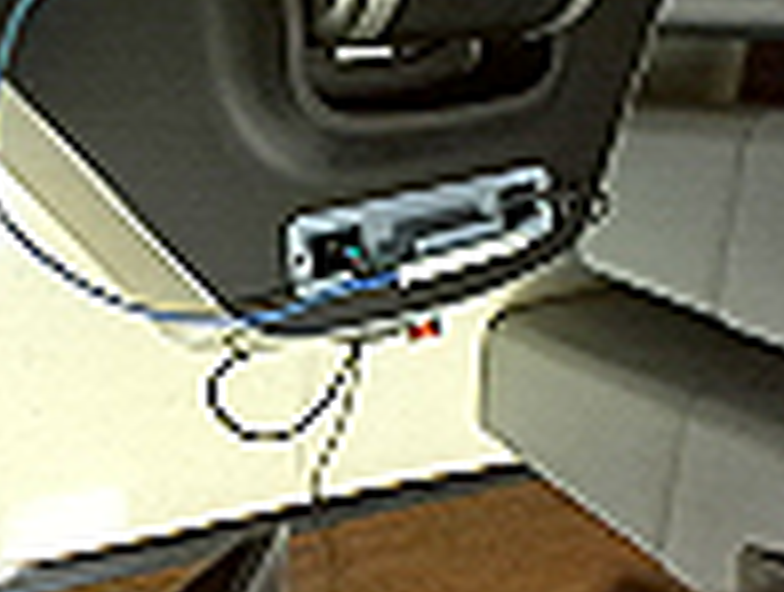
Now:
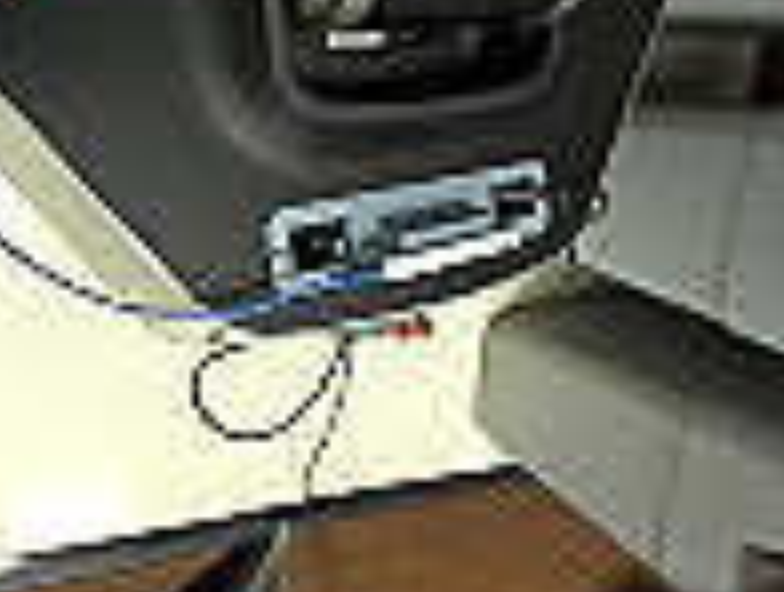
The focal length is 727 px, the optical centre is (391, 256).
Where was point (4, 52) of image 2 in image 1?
[42, 74]
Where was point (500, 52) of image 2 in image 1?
[500, 62]
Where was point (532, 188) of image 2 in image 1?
[535, 193]
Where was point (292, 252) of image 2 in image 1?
[310, 259]
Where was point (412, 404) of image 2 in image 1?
[416, 404]
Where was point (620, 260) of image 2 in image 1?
[617, 259]
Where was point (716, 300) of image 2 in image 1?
[709, 295]
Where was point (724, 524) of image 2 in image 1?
[725, 514]
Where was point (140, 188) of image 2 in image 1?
[168, 199]
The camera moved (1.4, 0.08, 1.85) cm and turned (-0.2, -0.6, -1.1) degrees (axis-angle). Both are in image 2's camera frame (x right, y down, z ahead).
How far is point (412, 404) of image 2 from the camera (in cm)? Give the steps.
Match in image 1: (416, 404)
Lens distortion: small
Without the rotation = (416, 404) rotated by (0.2, 0.6, 1.1) degrees = (421, 402)
Shift in x = 421 - 412 = 9 px, too small to triangulate
Depth by eye: about 99.1 cm
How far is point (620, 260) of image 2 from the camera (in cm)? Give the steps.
Match in image 1: (617, 259)
Lens distortion: small
Without the rotation = (617, 259) rotated by (0.2, 0.6, 1.1) degrees = (625, 261)
Shift in x = 625 - 620 = 5 px, too small to triangulate
Depth by eye: about 84.7 cm
